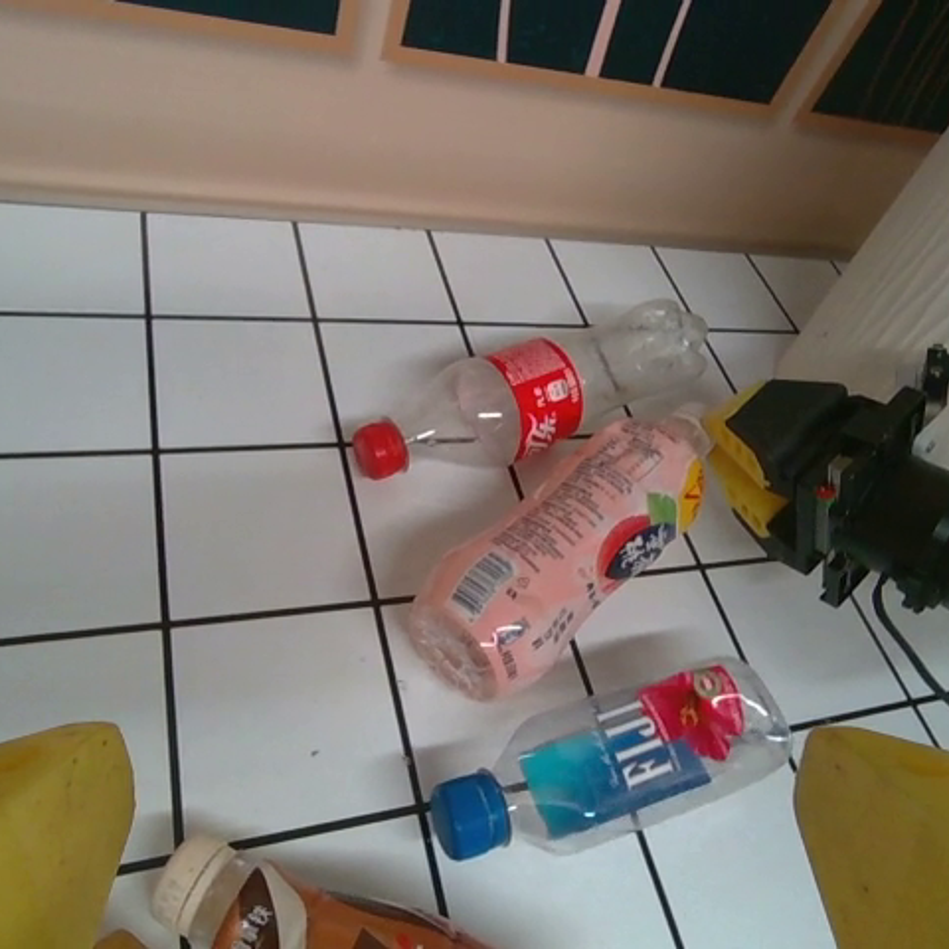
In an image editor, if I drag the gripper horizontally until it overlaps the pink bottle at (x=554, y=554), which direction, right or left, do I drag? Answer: Right.
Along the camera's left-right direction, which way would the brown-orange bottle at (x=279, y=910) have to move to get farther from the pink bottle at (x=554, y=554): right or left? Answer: Left.
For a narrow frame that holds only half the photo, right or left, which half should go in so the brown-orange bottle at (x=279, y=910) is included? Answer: Left.
